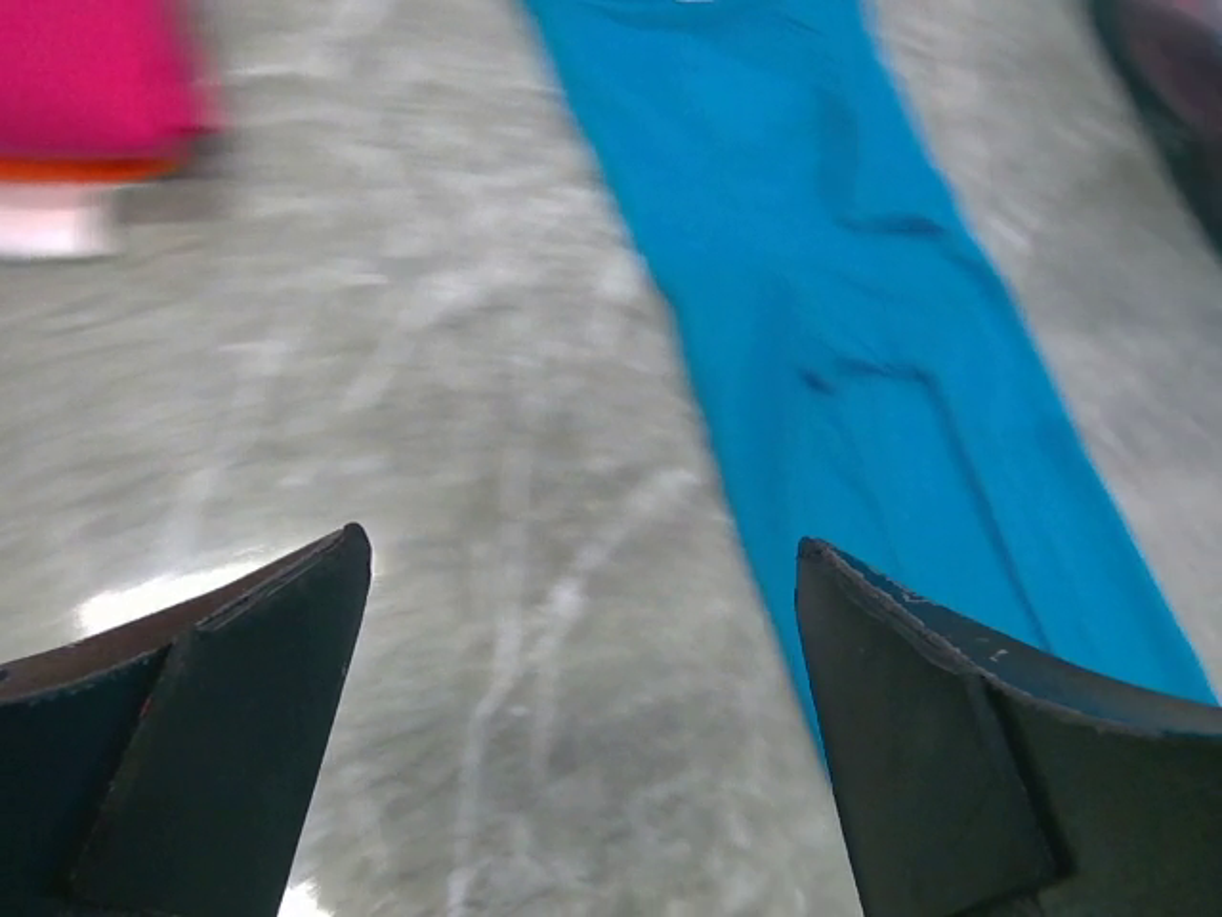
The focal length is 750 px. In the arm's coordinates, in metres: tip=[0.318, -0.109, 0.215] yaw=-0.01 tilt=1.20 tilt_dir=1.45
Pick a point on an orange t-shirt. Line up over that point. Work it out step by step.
Orange t-shirt: at (75, 170)
Going straight down, the gripper lands at: (465, 627)
Error right in the picture ≈ -0.179 m
Error up in the picture ≈ 0.177 m
Picture right, in the arm's axes = (cos(yaw), sin(yaw)) = (cos(-0.01), sin(-0.01)) = (1.000, -0.010)
Picture up, in the arm's axes = (-sin(yaw), cos(yaw)) = (0.010, 1.000)
Move = error right × picture right + error up × picture up = -0.179 × (1.000, -0.010) + 0.177 × (0.010, 1.000) = (-0.177, 0.179) m
New position = tip + move = (0.318, -0.109) + (-0.177, 0.179) = (0.141, 0.070) m
Distance to move = √((-0.177)² + 0.179²) = 0.252 m
Lined up to begin with (within 0.02 m)? 0.252 ≥ 0.02, so no
